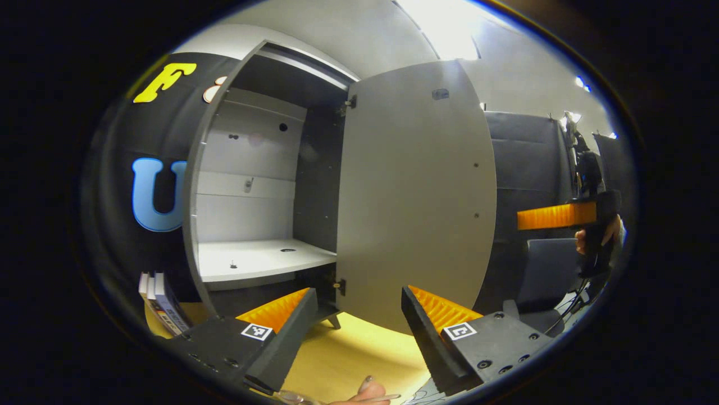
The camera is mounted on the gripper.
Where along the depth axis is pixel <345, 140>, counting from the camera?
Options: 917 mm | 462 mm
462 mm
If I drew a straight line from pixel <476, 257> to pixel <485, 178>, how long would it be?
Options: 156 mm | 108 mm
156 mm
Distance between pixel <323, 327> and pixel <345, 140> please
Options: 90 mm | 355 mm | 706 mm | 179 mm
706 mm
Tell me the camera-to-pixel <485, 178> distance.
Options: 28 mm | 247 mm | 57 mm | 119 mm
247 mm
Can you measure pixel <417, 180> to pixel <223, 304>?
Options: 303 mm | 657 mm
657 mm
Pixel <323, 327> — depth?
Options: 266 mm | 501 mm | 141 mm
501 mm
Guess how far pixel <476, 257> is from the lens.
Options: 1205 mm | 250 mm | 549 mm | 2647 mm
250 mm
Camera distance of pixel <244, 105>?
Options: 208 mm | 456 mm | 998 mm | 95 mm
456 mm
